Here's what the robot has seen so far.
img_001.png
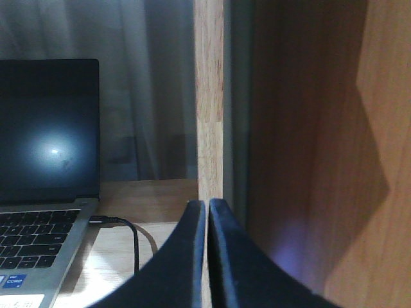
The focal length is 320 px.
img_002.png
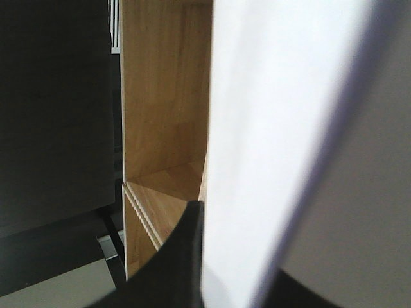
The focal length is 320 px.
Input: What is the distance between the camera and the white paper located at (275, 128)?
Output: 5.0 centimetres
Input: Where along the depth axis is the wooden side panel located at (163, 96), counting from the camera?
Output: 65.2 centimetres
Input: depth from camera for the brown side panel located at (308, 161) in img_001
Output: 45.1 centimetres
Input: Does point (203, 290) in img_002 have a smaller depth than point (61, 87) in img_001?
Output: yep
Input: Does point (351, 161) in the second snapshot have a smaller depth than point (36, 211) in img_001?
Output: yep
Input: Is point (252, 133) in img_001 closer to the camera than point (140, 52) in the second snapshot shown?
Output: nope
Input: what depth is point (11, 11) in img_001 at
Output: 55.5 centimetres
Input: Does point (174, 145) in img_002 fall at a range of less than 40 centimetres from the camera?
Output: nope
